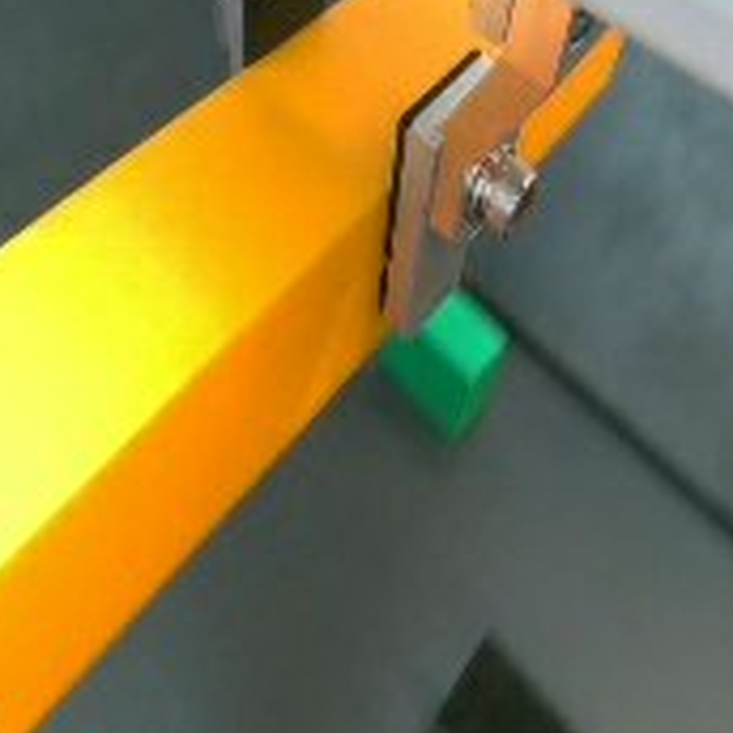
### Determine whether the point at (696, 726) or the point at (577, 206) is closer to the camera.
the point at (696, 726)

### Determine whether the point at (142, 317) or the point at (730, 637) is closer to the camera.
the point at (142, 317)

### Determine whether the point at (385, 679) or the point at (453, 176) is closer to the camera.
the point at (453, 176)

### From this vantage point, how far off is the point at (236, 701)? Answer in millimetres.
311mm

